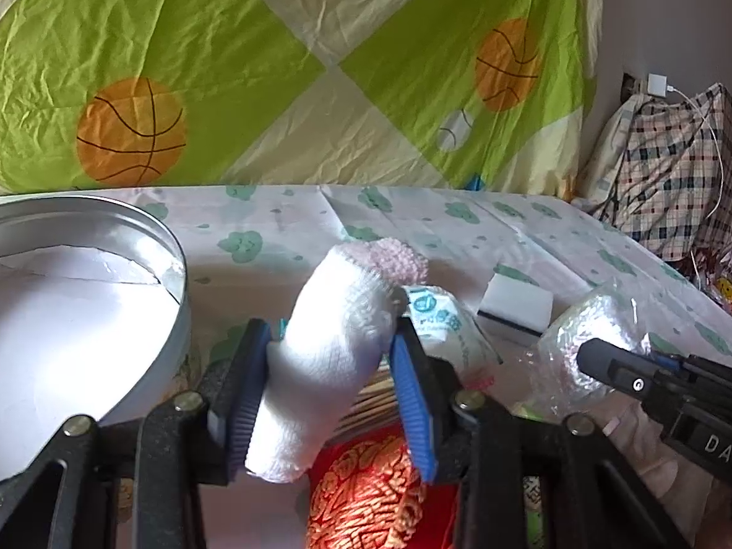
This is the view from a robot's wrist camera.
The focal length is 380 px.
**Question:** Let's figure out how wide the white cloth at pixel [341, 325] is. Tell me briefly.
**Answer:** Maybe 0.031 m.

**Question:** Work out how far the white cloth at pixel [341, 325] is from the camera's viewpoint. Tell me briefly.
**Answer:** About 0.112 m from the camera.

